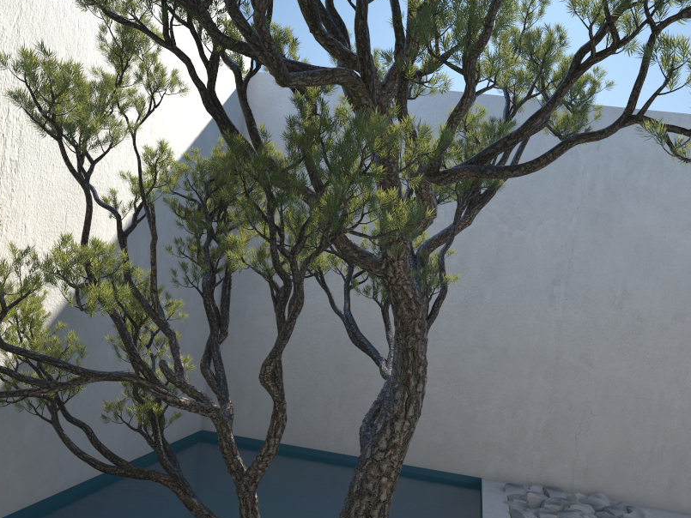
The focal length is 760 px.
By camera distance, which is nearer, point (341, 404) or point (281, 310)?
point (281, 310)

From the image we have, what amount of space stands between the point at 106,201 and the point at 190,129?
2.07 meters

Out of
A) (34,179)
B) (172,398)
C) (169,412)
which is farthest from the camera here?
(169,412)

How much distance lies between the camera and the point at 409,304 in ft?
8.79

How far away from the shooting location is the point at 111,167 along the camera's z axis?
3964 mm

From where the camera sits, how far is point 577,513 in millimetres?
4585

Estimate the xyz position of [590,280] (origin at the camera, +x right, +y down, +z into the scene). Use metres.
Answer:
(1.74, 0.15, 5.35)

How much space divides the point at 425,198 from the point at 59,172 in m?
1.92

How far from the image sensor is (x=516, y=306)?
542cm

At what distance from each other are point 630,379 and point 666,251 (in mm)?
928

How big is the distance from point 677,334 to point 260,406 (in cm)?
306

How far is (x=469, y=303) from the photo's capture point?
5.48 m

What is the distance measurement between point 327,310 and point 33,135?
110 inches

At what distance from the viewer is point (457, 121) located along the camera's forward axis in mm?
1838

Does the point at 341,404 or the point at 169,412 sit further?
the point at 341,404

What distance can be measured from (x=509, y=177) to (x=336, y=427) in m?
3.97

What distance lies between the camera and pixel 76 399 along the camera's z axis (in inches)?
152

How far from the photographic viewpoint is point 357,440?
219 inches

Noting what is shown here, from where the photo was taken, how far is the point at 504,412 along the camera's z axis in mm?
5386

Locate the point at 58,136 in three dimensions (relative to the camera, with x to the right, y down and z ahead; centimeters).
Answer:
(-84, -36, 227)

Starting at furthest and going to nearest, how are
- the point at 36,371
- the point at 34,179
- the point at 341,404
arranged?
1. the point at 341,404
2. the point at 34,179
3. the point at 36,371

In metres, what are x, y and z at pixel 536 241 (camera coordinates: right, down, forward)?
(1.36, -0.12, 5.43)

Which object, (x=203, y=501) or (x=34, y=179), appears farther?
(x=203, y=501)
